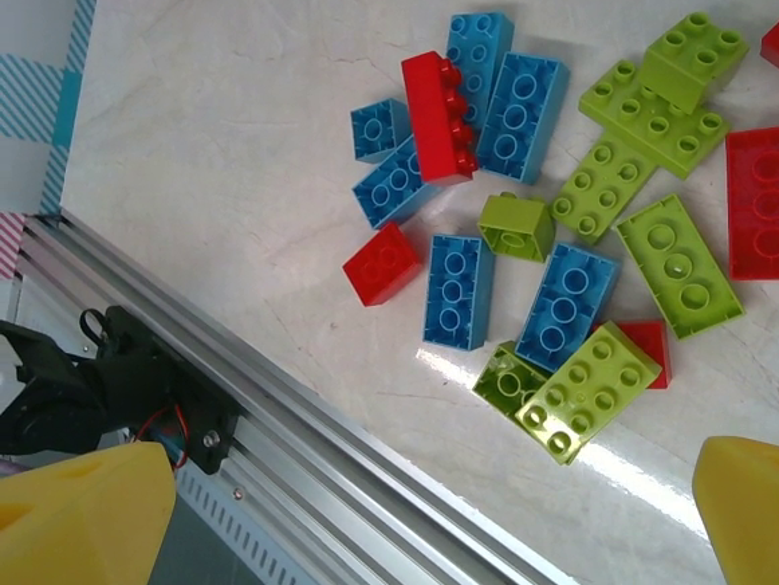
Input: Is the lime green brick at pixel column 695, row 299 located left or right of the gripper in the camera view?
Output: Right.
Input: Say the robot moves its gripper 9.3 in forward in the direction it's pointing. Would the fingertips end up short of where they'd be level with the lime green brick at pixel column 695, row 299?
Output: No.
